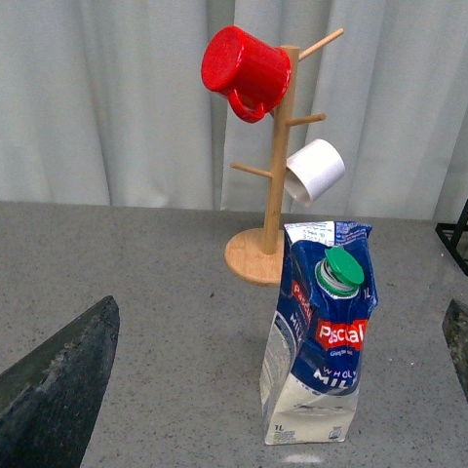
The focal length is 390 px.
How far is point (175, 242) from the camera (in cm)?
60.9
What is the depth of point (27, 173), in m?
0.657
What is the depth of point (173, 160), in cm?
64.6
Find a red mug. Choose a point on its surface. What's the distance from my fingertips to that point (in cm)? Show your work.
Where the fingertips would meet: at (281, 310), depth ~ 10.2 cm
Red mug: at (248, 70), depth ~ 37.8 cm
Forward = object depth - fingertip depth = 37.8 - 10.2 = 27.6 cm
Right of the fingertips ~ -0.5 cm
Down from the fingertips ~ -18.3 cm
Distance = sqrt(forward**2 + right**2 + down**2) = sqrt(27.6**2 + (-0.5)**2 + (-18.3)**2) = 33.1 cm
